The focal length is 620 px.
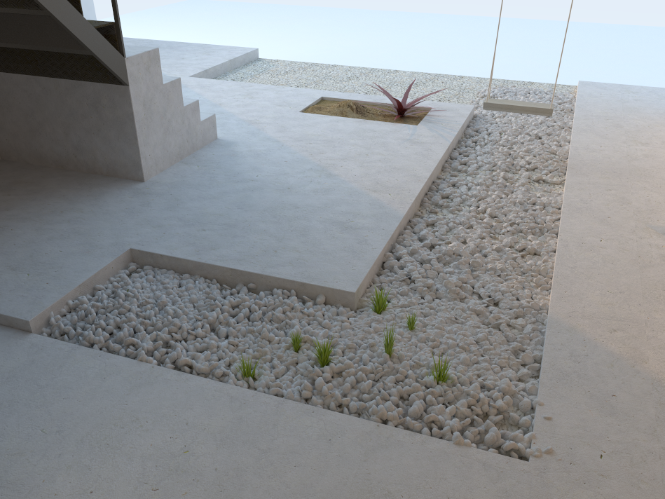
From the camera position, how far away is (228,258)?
3.04 m

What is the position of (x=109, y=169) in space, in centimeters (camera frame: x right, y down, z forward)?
(-141, -50, 397)

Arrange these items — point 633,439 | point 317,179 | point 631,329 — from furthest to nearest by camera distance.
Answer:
point 317,179 → point 631,329 → point 633,439

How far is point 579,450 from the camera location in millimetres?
2011

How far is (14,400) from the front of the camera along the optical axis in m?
2.19

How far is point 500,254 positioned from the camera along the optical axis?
10.9 ft

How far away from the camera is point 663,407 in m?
2.21

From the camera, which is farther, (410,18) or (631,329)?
(410,18)

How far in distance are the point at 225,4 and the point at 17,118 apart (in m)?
14.3

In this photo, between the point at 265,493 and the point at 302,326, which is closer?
the point at 265,493

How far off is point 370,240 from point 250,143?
1.74 meters

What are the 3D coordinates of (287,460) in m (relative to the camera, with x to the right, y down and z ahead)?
(-0.15, 0.68, 1.95)

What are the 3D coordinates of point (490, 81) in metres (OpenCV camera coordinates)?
(1.09, -1.15, 4.41)

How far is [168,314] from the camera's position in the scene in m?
2.69

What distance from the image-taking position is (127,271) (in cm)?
306

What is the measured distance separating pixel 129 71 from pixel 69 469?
2451 mm

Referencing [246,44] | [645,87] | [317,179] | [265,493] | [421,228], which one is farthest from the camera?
[246,44]

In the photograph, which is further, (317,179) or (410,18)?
(410,18)

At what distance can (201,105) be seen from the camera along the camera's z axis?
5.49 metres

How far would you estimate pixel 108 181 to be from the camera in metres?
3.92

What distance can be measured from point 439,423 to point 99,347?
1402 millimetres

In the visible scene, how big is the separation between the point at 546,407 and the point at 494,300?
0.79 m

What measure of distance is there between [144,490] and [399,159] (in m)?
3.02
